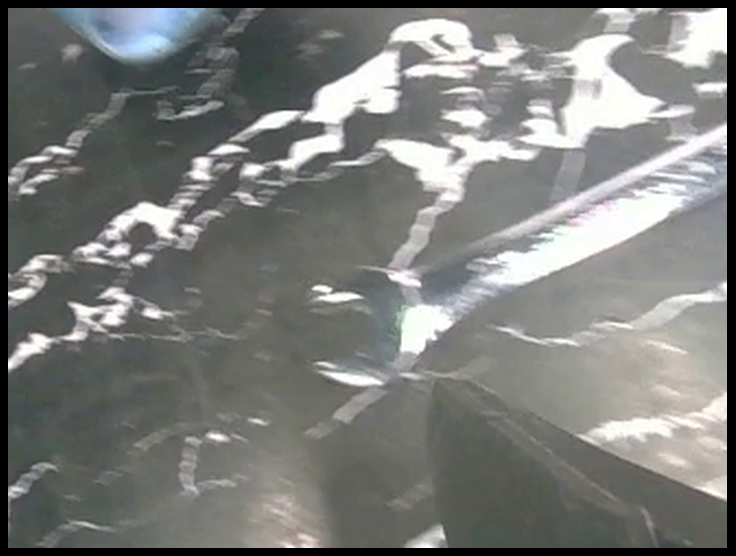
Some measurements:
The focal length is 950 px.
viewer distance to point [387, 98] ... 29.2 cm
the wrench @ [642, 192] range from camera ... 27.1 cm
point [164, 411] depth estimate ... 28.1 cm
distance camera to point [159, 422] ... 28.1 cm
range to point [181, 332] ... 28.6 cm
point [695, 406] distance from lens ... 25.6 cm
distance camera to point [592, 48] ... 28.3 cm
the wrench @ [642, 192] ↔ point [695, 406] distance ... 5.7 cm
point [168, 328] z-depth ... 28.7 cm
